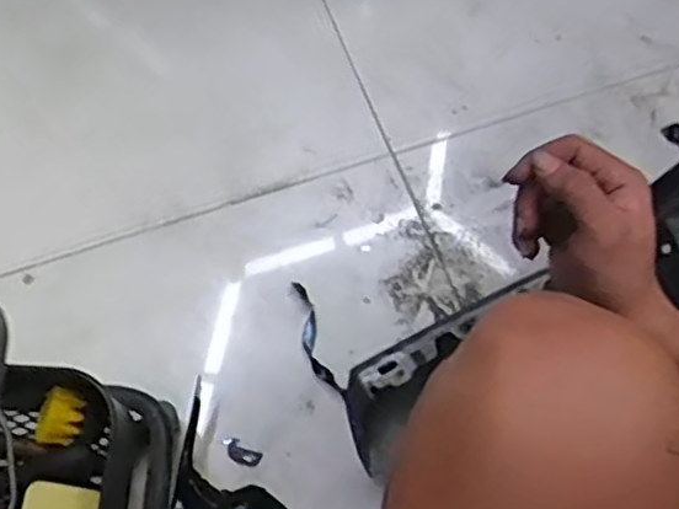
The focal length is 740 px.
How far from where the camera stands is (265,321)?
79.1cm

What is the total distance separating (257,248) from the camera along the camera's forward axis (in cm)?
83.8

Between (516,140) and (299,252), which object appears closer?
(299,252)

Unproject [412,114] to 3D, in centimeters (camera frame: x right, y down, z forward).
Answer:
(8.7, -16.7, 89.6)

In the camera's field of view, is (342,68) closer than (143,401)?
No

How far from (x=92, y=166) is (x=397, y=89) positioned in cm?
37.4

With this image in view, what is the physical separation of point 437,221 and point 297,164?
176mm

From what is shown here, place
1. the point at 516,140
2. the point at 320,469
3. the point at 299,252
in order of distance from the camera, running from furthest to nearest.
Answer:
the point at 516,140 > the point at 299,252 > the point at 320,469

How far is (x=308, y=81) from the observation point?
899mm

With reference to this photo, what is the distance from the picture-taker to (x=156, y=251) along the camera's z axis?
2.771ft

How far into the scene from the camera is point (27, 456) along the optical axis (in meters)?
0.59

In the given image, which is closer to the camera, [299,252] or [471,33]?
[299,252]

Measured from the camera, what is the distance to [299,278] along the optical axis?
32.05 inches

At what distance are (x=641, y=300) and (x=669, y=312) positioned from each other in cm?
2.0

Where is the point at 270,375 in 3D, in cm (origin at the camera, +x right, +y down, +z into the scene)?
(-7.3, 12.7, 77.6)

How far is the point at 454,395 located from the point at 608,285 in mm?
149

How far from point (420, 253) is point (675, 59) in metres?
0.41

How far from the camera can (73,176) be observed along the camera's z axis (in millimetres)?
841

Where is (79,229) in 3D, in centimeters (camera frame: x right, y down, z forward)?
(-29.6, -2.9, 83.7)

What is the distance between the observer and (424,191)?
2.839 ft

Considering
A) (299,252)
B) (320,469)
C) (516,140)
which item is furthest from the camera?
(516,140)

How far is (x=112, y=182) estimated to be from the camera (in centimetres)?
85.0

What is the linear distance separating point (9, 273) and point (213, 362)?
250 millimetres
